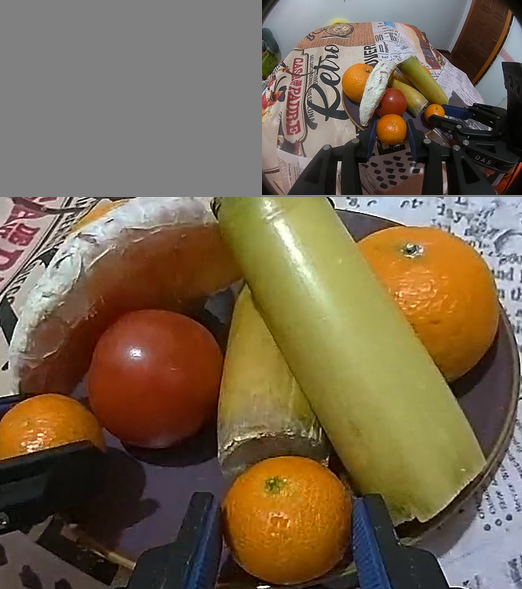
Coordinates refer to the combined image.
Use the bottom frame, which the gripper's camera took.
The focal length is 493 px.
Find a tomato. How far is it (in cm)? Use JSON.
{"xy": [155, 377], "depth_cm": 14.8}
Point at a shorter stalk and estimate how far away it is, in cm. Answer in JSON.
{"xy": [265, 381], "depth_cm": 14.5}
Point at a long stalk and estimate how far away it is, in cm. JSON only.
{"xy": [345, 342], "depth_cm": 12.6}
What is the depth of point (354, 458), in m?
0.126
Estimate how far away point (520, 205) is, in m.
0.230
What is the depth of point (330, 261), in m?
0.131
